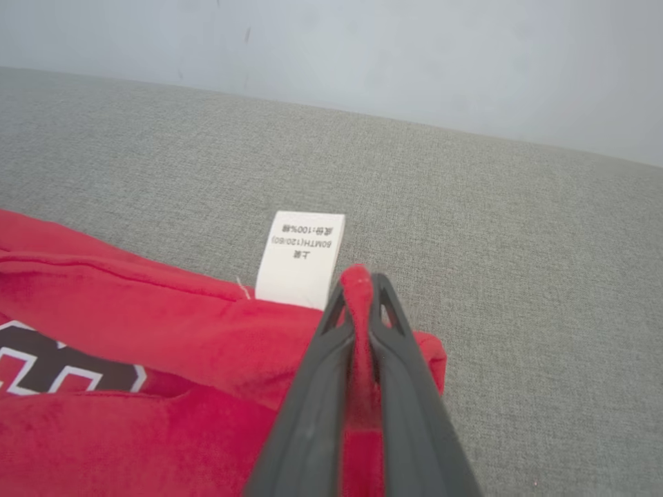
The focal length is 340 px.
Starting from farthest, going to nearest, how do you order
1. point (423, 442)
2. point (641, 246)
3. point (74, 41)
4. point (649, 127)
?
point (74, 41) → point (649, 127) → point (641, 246) → point (423, 442)

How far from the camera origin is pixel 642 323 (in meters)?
0.17

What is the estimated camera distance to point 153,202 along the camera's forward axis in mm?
218

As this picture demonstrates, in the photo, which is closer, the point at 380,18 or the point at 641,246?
the point at 641,246

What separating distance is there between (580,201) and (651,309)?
0.312 feet

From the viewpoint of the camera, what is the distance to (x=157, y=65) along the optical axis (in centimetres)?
52.3

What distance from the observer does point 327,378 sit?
0.07 metres

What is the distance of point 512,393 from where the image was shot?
0.14 metres

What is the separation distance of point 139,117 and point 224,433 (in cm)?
26.8

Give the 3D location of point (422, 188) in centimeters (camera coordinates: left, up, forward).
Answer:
(-6.4, 4.2, 23.5)

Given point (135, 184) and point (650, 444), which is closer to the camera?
point (650, 444)

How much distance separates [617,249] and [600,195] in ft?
0.21

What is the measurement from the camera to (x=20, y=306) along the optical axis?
0.16 m

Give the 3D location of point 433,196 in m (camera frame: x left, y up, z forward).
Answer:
(-0.071, 0.036, 0.230)

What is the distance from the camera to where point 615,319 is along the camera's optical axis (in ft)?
0.55

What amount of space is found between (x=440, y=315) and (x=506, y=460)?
67 mm

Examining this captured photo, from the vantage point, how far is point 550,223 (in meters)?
0.21
